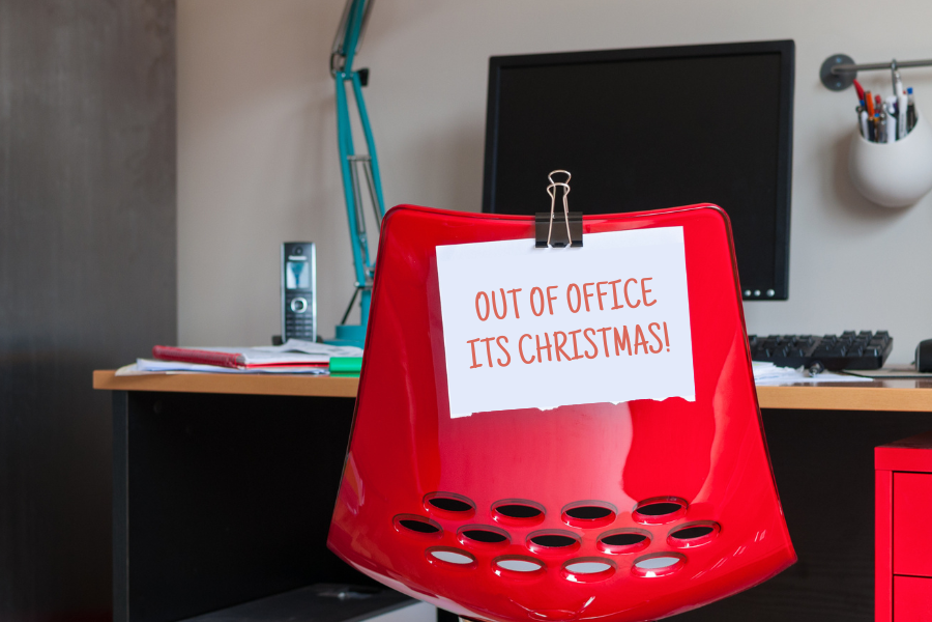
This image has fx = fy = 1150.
Q1. Could you tell me how long the computer monitor at pixel (653, 140) is in the real world, in feet?
A1. 1.4 ft, roughly.

Q2. Measure the black binder clip at pixel (561, 229) for me, longest side. Use feet.
A2. I'd guess 0.2 ft.

Q3. For the black binder clip at pixel (561, 229), is its width over 0.3 ft?
A3. no

Q4. 0.21 ft wide hole, the black cordless phone at pixel (298, 291) pass or not
A4. yes

Q5. The black cordless phone at pixel (298, 291), length end to end, in feet?
A5. Roughly 0.5 ft at its longest.

